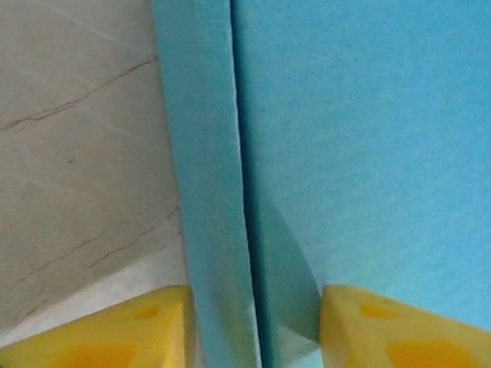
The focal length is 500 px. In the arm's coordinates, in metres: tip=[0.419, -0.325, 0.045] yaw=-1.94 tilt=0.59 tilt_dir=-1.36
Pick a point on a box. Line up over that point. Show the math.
Box: at (439, 107)
Spot straight below the gripper: (257, 312)
Gap right in the picture ~ 0.046 m
Gap up in the picture ~ 0.035 m
Picture right, in the arm's axes = (cos(yaw), sin(yaw)) = (cos(-1.94), sin(-1.94)) = (-0.361, -0.933)
Picture up, in the arm's axes = (-sin(yaw), cos(yaw)) = (0.933, -0.361)
Move = gap right * picture right + gap up * picture up = 0.046 * (-0.361, -0.933) + 0.035 * (0.933, -0.361) = (0.016, -0.056) m
Target = tip + move = (0.419, -0.325) + (0.016, -0.056) = (0.435, -0.381) m
Distance to move = sqrt(0.016**2 + (-0.056)**2) = 0.058 m
Lined up to begin with (within 0.02 m)? 0.058 >= 0.02, so no
